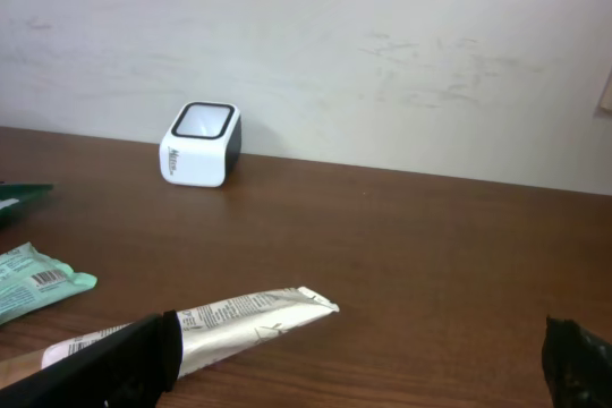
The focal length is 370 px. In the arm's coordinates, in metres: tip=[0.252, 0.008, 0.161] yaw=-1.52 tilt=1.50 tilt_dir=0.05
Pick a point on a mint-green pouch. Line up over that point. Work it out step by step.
Mint-green pouch: at (36, 281)
Going straight down, the gripper lands: below the image
Gap right in the image ≈ -0.252 m
Gap up in the image ≈ 0.164 m
Image right, in the arm's axes = (cos(yaw), sin(yaw)) = (cos(-1.52), sin(-1.52)) = (0.051, -0.999)
Image up, in the arm's axes = (-sin(yaw), cos(yaw)) = (0.999, 0.051)
Move = gap right × image right + gap up × image up = -0.252 × (0.051, -0.999) + 0.164 × (0.999, 0.051) = (0.151, 0.260) m
Target = tip + move = (0.252, 0.008) + (0.151, 0.260) = (0.403, 0.268) m
Distance to move = √(0.151² + 0.260²) = 0.301 m
Lined up before the move (within 0.02 m)? 0.301 ≥ 0.02, so no
